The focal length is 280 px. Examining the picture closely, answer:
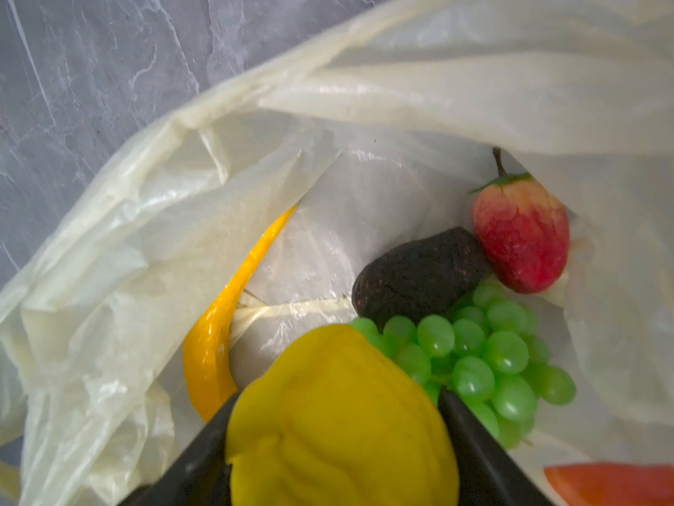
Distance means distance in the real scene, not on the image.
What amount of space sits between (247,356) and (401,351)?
0.140 metres

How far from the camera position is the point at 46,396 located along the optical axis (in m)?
0.111

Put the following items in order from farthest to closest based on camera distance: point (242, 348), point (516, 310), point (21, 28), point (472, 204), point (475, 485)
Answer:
1. point (21, 28)
2. point (242, 348)
3. point (472, 204)
4. point (516, 310)
5. point (475, 485)

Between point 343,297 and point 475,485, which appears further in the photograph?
point 343,297

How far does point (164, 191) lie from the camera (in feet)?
0.273

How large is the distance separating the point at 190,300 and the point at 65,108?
0.829 feet

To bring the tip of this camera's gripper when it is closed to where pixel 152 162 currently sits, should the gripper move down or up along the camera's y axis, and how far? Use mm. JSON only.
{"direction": "up", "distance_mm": 71}

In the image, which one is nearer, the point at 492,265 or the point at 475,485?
the point at 475,485

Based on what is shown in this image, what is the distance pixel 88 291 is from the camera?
110 millimetres

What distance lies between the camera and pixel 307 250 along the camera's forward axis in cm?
22.3

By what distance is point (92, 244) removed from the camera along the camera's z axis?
92 mm

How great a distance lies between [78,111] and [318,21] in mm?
225

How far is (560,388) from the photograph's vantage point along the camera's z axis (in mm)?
147

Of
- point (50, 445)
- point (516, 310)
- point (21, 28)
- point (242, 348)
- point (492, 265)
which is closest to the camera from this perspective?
point (50, 445)

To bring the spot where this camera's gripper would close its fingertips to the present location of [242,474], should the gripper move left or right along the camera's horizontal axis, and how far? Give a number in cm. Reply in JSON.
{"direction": "left", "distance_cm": 2.2}

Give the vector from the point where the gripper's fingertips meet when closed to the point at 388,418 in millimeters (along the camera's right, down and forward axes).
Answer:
(13, -10, -25)

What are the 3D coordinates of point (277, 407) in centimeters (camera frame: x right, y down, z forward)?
(-1.5, 3.6, 7.1)

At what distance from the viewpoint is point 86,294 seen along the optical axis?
0.110 meters

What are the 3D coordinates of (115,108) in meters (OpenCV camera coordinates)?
(-0.194, -0.118, 0.243)

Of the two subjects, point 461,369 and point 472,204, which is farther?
point 472,204

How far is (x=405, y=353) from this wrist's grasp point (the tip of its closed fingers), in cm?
5.7

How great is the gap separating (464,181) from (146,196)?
0.197 m

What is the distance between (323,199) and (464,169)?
0.346ft

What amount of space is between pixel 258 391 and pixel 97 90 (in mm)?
306

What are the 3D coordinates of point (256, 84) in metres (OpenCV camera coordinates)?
(-0.019, -0.038, 0.067)

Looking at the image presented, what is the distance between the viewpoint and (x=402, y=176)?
0.212m

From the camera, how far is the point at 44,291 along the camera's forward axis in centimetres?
10.0
